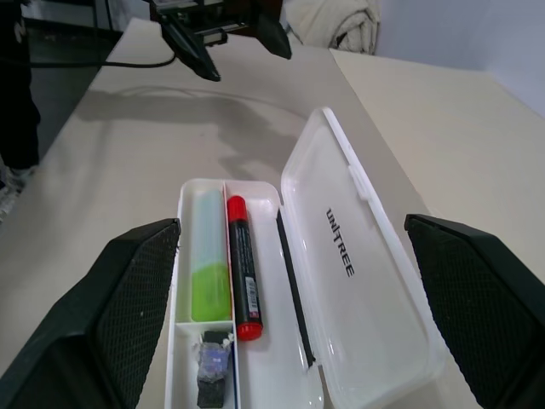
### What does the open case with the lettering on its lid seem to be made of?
It seems to be made of plastic.

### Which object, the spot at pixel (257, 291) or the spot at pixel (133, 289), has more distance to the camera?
spot at pixel (257, 291)

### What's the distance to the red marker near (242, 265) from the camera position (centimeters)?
23.3

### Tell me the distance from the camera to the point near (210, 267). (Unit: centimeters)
22.6

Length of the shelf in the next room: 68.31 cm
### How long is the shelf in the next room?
The shelf in the next room is 68.31 cm long.

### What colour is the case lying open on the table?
White

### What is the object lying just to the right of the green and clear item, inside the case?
It is a marker pen with a dark barrel and red ends.

